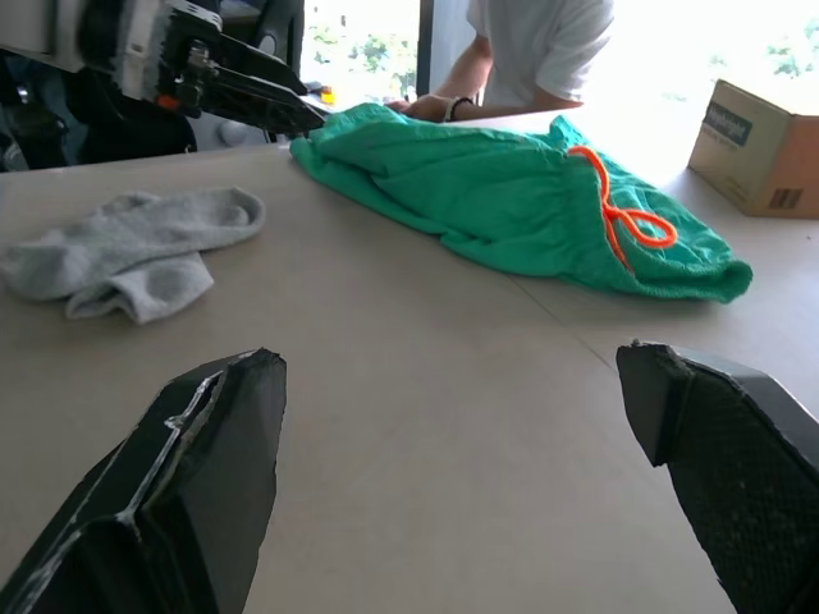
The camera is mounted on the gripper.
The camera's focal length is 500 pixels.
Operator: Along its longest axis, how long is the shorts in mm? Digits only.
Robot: 381
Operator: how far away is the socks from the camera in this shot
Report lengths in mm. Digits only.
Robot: 345
